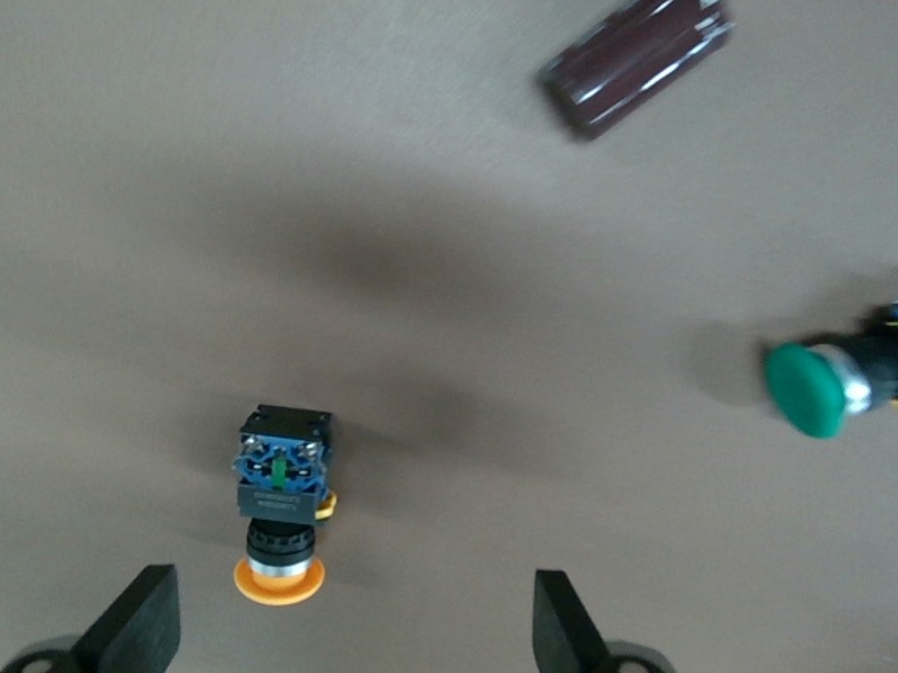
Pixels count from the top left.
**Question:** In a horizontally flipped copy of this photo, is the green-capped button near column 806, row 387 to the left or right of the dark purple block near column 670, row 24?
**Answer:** left

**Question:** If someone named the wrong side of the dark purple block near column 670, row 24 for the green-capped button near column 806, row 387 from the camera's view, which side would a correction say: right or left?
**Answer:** right

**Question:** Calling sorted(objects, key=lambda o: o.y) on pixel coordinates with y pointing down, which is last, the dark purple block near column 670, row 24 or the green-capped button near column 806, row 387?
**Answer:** the green-capped button

